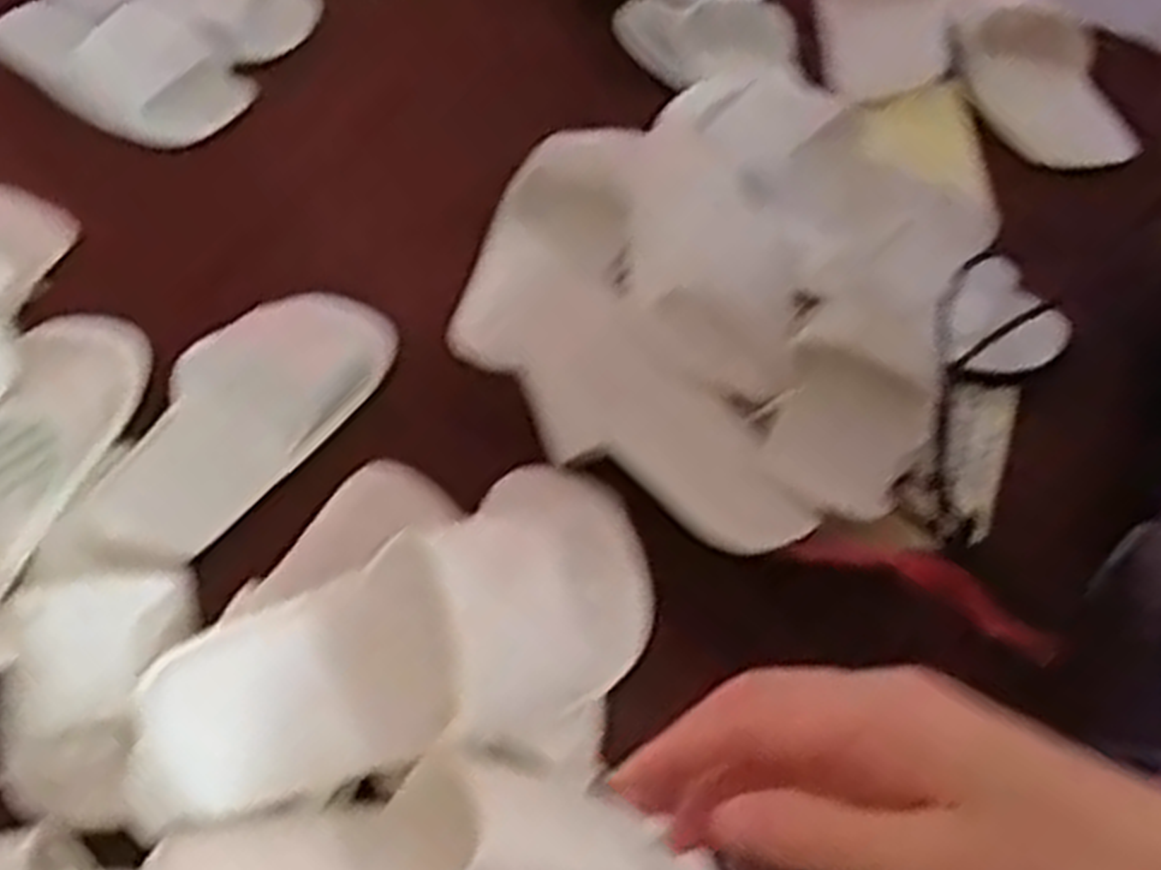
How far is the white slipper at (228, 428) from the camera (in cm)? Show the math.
Opposite edges: (352, 299), (97, 554)
Actual size across the line of sight ≈ 21.9 cm
Apparent size = √((352 − 97)² + (554 − 299)²) = 361 px
Focal length ≈ 1330 px
Distance from the camera = focal length × actual size / apparent size = 1330 × 21.9 / 361 = 80.7 cm
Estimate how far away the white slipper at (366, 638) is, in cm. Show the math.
Opposite edges: (129, 808), (640, 544)
Actual size across the line of sight ≈ 27.2 cm
Apparent size = √((640 − 129)² + (808 − 544)²) = 575 px
Distance from the camera = focal length × actual size / apparent size = 1330 × 27.2 / 575 = 62.9 cm
